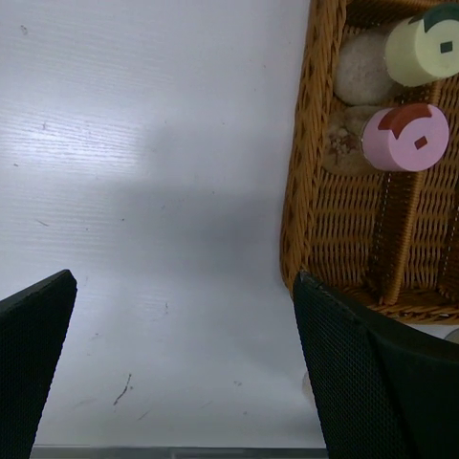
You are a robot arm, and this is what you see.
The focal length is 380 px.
How far forward, along the gripper's axis, is the pink-capped jar at pixel (x=370, y=139) from the tips of the jaws? (Unit: millimeters) Format: JSON
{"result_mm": 146}
Estimate how much forward motion is left before the fingertips draw even with the pink cap at pixel (x=405, y=138). (Unit: millimeters) Format: JSON
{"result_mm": 133}
Which is nearer to the fingers' tips: the yellow cap at pixel (x=431, y=45) or the wicker tray at pixel (x=421, y=257)? Format: JSON
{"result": "yellow cap"}
